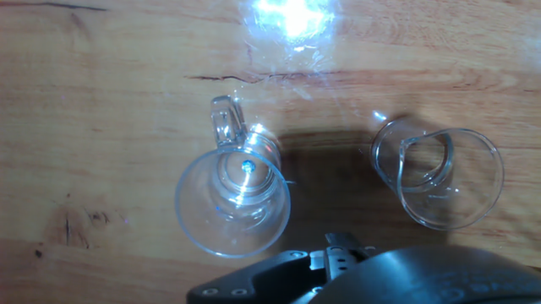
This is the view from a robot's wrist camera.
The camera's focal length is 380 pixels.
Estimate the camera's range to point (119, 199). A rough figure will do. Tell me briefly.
The scene depth at point (119, 199) is 442 mm.

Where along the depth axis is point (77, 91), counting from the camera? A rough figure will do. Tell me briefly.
Judging by eye, point (77, 91) is 416 mm from the camera.

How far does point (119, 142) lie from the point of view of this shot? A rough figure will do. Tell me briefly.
The camera is separated from point (119, 142) by 427 mm.

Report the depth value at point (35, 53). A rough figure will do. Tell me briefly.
The range from the camera to point (35, 53) is 409 mm.

